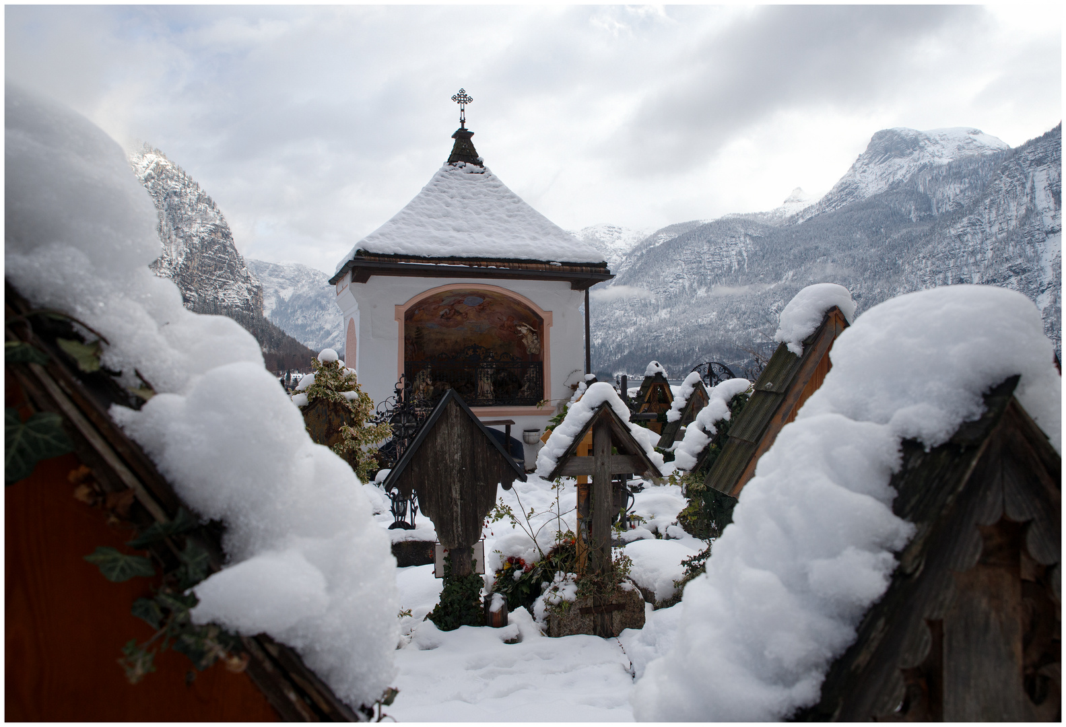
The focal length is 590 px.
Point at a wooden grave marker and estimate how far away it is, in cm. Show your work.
Position in the image: (965, 584)
Edge pixels: (923, 719), (1016, 376)
Size in pixels = √((1016 − 923)² + (719 − 376)²) = 355 px
Real size ≈ 54.8 cm
Depth = focal length × real size ÷ size in pixels = 590 × 54.8 ÷ 355 = 91.1 cm
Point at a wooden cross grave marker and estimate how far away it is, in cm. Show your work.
Position in the image: (601, 493)
Edge pixels: (597, 635), (605, 402)
Size in pixels = √((605 − 597)² + (635 − 402)²) = 233 px
Real size ≈ 120.0 cm
Depth = focal length × real size ÷ size in pixels = 590 × 120.0 ÷ 233 = 303.9 cm
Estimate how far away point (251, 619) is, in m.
0.878
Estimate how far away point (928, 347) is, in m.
0.957
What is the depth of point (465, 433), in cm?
282.2
